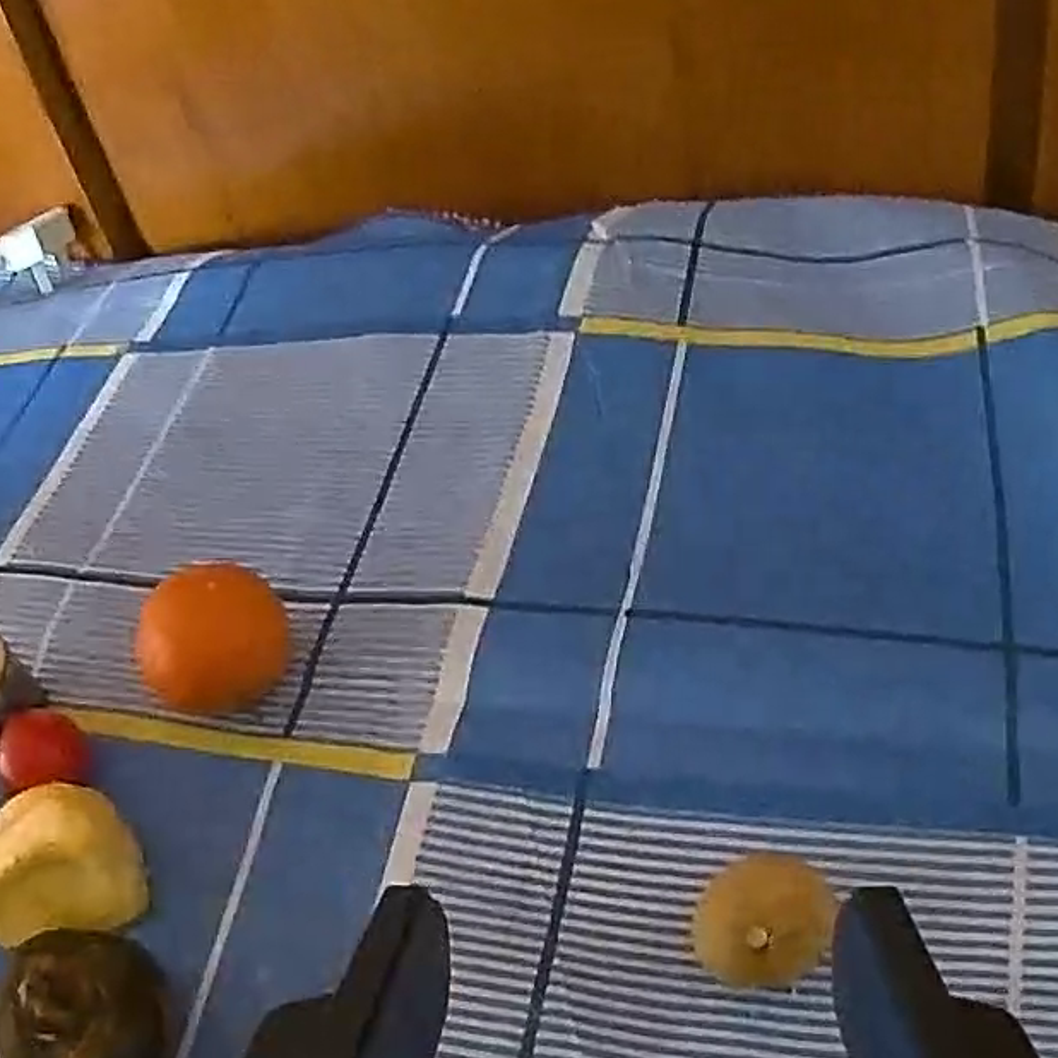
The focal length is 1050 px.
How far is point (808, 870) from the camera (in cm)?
19.2
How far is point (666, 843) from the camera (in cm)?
21.8
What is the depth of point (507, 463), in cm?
28.9
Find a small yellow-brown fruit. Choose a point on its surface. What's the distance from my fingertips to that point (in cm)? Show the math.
Where the fingertips would meet: pixel (649, 920), depth ≈ 12.9 cm
Small yellow-brown fruit: pixel (766, 918), depth ≈ 18.5 cm
Forward = object depth - fingertip depth = 18.5 - 12.9 = 5.6 cm
Right of the fingertips ≈ 2.2 cm
Down from the fingertips ≈ 1.6 cm
Total distance = √(forward² + right² + down²) = √(5.6² + 2.2² + 1.6²) = 6.2 cm
